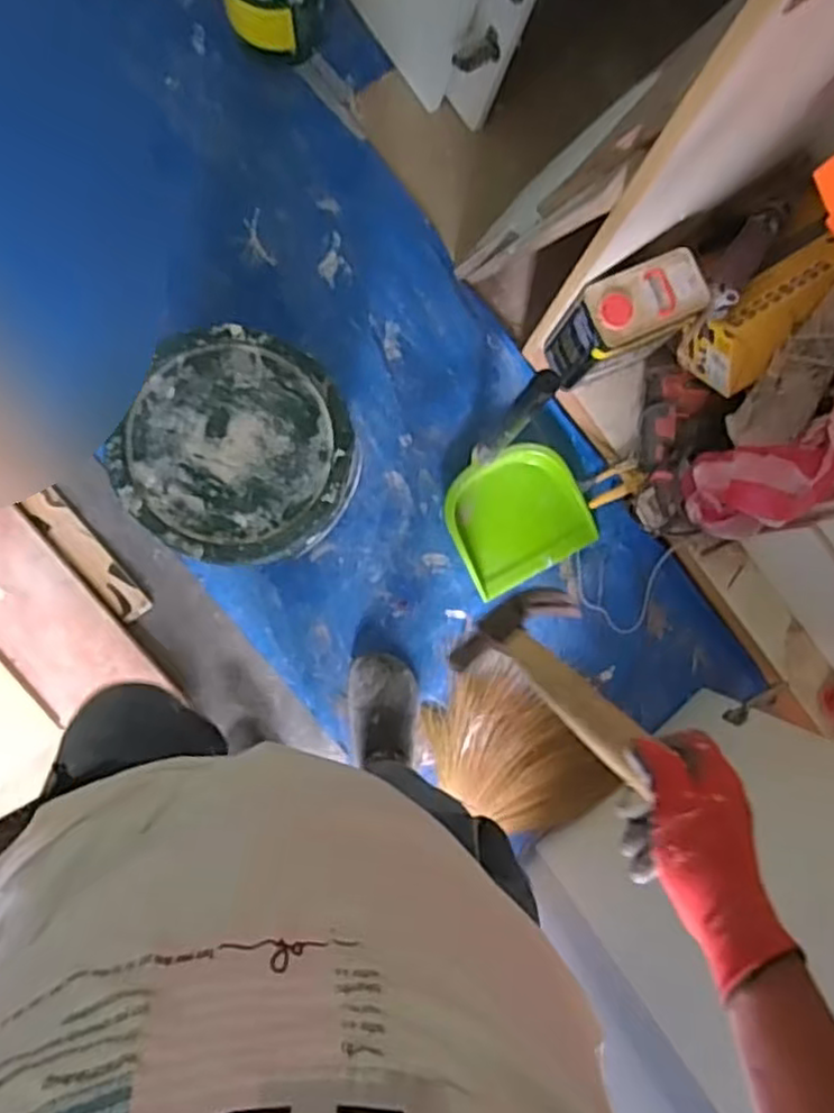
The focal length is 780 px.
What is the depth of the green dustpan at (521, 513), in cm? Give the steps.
Edge pixels: (453, 545), (579, 484)
Real size ~ 23.6 cm
Apparent size = sqrt((579 - 453)**2 + (545 - 484)**2) = 140 px
Depth = focal length * real size / apparent size = 780 * 23.6 / 140 = 131.5 cm
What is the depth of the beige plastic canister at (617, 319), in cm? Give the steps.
Edge pixels: (545, 356), (703, 270)
Real size ~ 26.1 cm
Apparent size = sqrt((703 - 545)**2 + (356 - 270)**2) = 180 px
Depth = focal length * real size / apparent size = 780 * 26.1 / 180 = 113.1 cm
